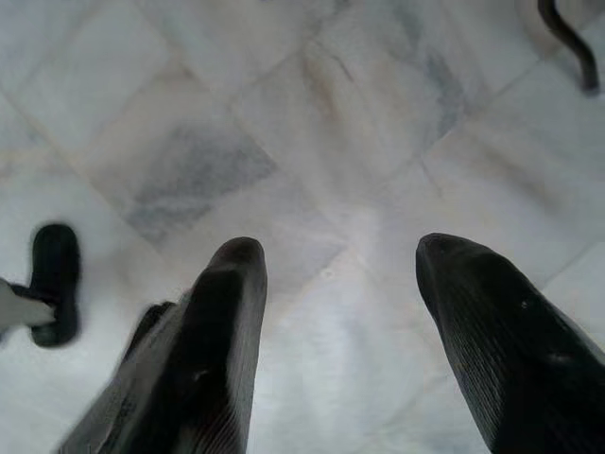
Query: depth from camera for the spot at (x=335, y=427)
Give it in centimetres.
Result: About 63.0cm.
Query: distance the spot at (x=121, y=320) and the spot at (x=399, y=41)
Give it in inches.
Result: About 26.7in.
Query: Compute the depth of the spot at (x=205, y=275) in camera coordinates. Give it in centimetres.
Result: About 7.4cm.
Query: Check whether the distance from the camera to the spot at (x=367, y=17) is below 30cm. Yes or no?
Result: No.
